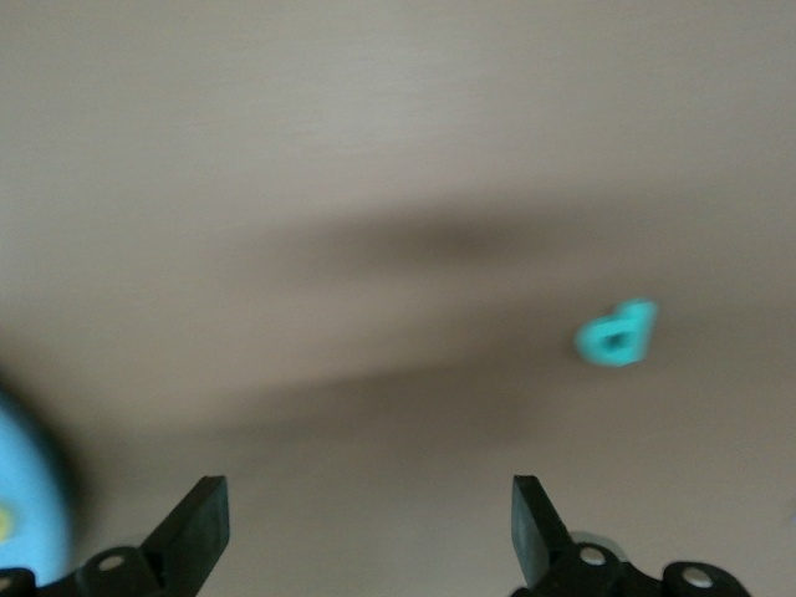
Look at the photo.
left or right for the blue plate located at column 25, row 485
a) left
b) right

a)

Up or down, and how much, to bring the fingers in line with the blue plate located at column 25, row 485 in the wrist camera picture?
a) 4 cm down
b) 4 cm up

a)

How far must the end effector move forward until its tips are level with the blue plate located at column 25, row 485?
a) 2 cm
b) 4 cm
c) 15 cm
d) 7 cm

d)

